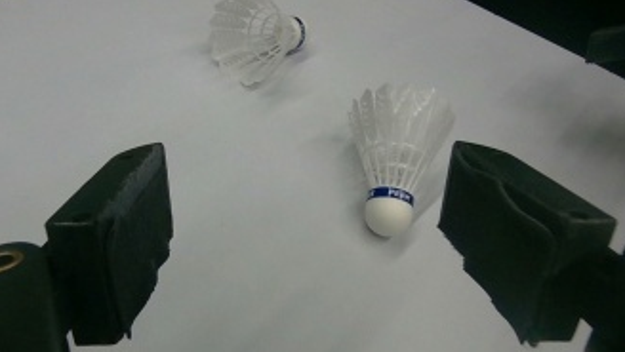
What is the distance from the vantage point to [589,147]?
1.148 feet

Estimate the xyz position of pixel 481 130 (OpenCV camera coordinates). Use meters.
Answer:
(0.130, -0.035, 0.333)

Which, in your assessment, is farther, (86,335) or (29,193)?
(29,193)

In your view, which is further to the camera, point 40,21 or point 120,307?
point 40,21

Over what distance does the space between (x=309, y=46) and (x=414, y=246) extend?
0.659 ft

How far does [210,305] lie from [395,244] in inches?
4.28

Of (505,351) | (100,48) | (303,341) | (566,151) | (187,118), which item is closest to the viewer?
(303,341)

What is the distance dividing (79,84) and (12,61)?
50mm

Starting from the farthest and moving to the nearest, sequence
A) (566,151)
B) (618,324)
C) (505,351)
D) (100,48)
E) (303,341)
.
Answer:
(566,151), (100,48), (505,351), (303,341), (618,324)

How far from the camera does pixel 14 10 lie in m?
0.300

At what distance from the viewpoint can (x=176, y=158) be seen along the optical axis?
9.49 inches

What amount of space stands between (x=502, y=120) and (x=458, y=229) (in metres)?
0.282

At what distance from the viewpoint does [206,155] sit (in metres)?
0.248

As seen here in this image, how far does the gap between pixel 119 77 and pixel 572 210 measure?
280 mm

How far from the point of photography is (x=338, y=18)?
0.404 metres

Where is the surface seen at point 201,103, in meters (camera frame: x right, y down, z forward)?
(-0.076, -0.049, 0.278)

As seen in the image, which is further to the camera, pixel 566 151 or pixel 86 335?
pixel 566 151

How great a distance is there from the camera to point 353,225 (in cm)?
24.0

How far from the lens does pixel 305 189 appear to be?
0.819ft

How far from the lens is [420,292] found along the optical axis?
221mm

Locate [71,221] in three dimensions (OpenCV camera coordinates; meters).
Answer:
(-0.041, 0.008, 0.066)

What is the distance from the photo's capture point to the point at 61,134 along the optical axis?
232 mm
